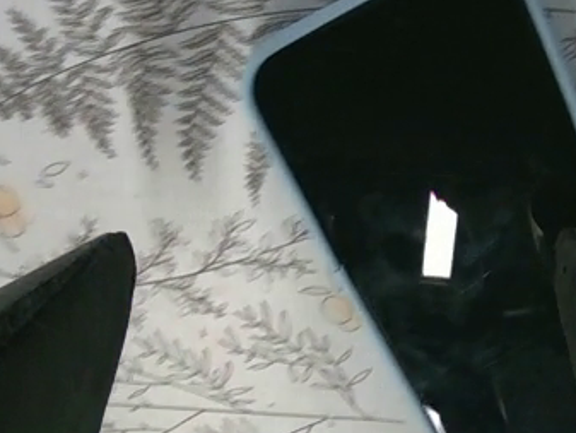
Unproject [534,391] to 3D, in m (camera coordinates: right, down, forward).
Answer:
(0.068, 0.048, 0.204)

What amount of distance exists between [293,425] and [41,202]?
104mm

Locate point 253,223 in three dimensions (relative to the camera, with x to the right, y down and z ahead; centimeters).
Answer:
(-0.9, 0.2, 21.4)

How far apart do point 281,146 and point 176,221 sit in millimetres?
47

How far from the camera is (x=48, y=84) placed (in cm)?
20.9

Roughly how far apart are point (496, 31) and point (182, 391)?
150mm

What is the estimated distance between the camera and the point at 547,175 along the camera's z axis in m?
0.177

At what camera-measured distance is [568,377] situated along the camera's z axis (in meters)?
0.200

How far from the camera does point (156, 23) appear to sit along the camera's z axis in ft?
0.642

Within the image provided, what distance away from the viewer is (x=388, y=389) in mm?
228

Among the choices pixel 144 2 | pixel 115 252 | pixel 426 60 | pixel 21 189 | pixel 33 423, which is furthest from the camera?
pixel 21 189

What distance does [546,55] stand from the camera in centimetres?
16.6

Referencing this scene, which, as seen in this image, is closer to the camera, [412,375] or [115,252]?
[115,252]

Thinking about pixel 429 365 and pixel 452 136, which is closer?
pixel 452 136

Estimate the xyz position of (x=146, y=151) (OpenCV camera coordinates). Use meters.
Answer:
(-0.040, -0.019, 0.212)

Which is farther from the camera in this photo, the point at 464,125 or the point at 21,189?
the point at 21,189

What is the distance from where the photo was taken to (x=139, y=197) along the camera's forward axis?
0.716 feet

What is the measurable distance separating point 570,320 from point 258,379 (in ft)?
0.394

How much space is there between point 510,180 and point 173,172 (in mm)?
93

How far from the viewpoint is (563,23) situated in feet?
0.572

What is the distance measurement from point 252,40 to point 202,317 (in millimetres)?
87

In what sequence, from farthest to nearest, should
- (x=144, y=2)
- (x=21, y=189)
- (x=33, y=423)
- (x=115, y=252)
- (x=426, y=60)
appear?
(x=21, y=189), (x=144, y=2), (x=426, y=60), (x=115, y=252), (x=33, y=423)

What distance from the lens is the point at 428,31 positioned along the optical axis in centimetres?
16.9
